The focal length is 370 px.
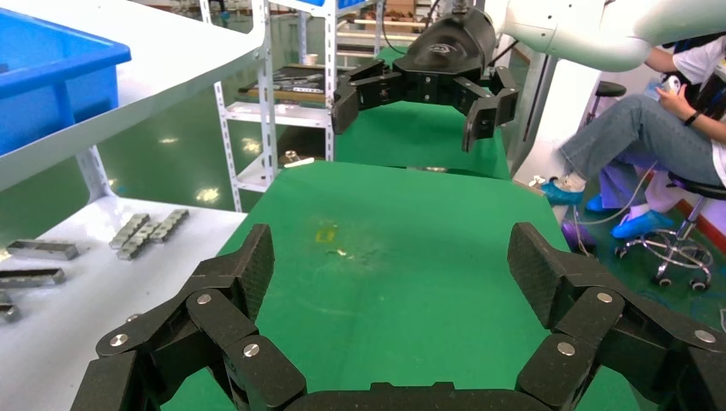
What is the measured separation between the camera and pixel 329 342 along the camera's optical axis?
46.8cm

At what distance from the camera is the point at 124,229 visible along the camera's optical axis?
0.745 metres

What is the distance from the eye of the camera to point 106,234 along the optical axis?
755 mm

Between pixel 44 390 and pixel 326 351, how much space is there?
0.383 m

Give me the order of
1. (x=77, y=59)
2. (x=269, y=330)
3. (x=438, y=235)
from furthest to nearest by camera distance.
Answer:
1. (x=438, y=235)
2. (x=269, y=330)
3. (x=77, y=59)

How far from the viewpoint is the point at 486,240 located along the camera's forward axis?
0.665 metres

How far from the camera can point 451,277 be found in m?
0.580

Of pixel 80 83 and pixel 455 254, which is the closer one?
pixel 80 83

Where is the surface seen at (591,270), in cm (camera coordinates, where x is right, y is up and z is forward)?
(7.3, -1.9, 11.9)

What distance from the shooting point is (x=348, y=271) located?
1.885 feet

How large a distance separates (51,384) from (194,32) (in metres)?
0.579

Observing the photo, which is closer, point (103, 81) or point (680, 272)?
point (103, 81)

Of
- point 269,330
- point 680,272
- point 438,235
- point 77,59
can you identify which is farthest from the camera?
point 680,272

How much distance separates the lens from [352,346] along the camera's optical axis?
18.33 inches

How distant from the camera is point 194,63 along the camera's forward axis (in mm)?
572

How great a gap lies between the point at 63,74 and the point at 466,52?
0.365 meters

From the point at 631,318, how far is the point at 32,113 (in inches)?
16.97

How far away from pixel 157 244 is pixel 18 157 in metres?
0.471

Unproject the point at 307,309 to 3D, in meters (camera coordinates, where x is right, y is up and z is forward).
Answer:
(-0.077, -0.136, 0.509)

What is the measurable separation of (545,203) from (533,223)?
0.092 meters

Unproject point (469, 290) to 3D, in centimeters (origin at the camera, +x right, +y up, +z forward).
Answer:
(15.9, -12.1, 55.9)

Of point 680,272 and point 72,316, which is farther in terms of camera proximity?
point 680,272

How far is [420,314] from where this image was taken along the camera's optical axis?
0.516m
